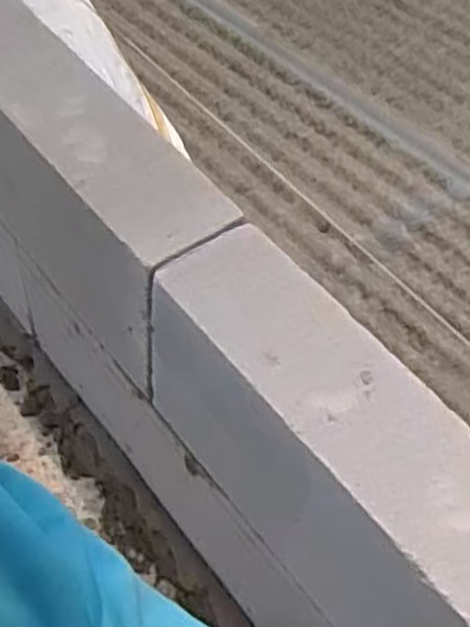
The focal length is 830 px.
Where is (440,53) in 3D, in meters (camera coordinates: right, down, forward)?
(0.539, -0.685, 2.224)

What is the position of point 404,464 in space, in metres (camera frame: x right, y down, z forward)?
(0.110, 0.098, 0.554)

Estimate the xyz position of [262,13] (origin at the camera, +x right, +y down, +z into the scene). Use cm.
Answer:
(8.1, -87.7, 242.2)

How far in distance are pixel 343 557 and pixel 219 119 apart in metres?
1.436

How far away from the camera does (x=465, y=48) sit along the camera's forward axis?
2231mm

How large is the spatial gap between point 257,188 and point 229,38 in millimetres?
591

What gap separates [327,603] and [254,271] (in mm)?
292

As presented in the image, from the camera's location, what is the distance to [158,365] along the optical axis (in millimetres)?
715

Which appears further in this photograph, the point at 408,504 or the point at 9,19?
the point at 9,19

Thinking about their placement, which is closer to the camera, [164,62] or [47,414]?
[47,414]

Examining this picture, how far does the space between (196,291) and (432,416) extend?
18.7 centimetres

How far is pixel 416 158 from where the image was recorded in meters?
1.931

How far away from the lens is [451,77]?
217.0cm

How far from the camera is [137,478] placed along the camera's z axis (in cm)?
92.7

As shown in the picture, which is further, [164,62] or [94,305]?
[164,62]

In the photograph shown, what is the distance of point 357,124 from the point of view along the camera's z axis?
1985 millimetres

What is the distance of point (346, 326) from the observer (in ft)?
1.999

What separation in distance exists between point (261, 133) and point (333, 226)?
1.093 feet

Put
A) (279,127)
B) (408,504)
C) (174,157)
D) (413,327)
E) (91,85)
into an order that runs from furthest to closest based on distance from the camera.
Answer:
(279,127)
(413,327)
(91,85)
(174,157)
(408,504)

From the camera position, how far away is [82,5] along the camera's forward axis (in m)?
2.147

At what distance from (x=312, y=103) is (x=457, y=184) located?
1.325 feet

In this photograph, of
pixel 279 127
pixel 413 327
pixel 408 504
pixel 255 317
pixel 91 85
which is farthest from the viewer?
pixel 279 127

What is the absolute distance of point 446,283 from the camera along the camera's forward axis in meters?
1.707
